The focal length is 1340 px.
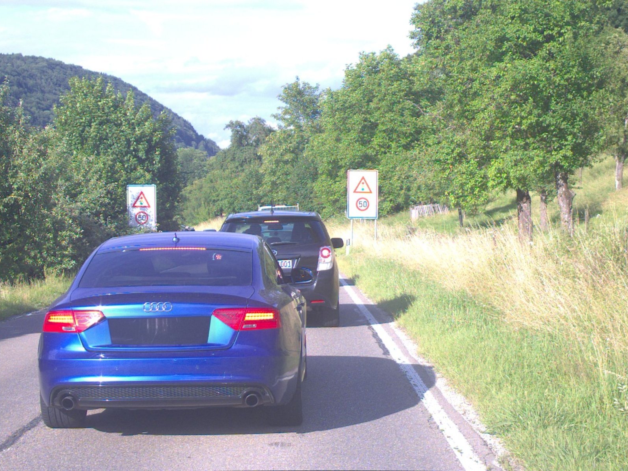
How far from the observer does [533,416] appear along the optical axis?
9287 mm

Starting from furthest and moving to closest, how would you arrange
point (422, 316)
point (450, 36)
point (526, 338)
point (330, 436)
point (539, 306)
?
point (450, 36), point (422, 316), point (539, 306), point (526, 338), point (330, 436)

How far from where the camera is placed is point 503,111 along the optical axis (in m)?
28.0

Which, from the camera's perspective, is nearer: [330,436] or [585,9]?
[330,436]

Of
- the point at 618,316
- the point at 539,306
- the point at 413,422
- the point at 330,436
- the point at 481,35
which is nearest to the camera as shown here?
the point at 330,436

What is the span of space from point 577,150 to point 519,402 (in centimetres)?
1848

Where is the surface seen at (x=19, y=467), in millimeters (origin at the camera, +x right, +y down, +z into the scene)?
(-1782, 1395, 8145)

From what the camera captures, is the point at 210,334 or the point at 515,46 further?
the point at 515,46

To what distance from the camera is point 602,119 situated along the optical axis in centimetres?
2884

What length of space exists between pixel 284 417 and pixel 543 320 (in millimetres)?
5638

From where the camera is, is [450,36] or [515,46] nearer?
[515,46]

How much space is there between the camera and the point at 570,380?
36.2 feet

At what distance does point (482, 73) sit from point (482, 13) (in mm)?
2192

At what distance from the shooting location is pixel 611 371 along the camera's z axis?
9582 millimetres

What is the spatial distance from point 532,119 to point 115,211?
3190cm

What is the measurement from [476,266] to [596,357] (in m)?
11.4

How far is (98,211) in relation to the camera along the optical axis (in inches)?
2204

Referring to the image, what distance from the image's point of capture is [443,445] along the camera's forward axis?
899cm

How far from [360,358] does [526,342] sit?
1.88 meters

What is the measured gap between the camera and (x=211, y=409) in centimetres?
846

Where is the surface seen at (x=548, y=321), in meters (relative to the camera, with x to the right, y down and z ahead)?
(2.40, 0.87, 13.74)

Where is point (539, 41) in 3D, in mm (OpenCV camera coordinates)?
(4762, -4071, 28347)

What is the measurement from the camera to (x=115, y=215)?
54505mm
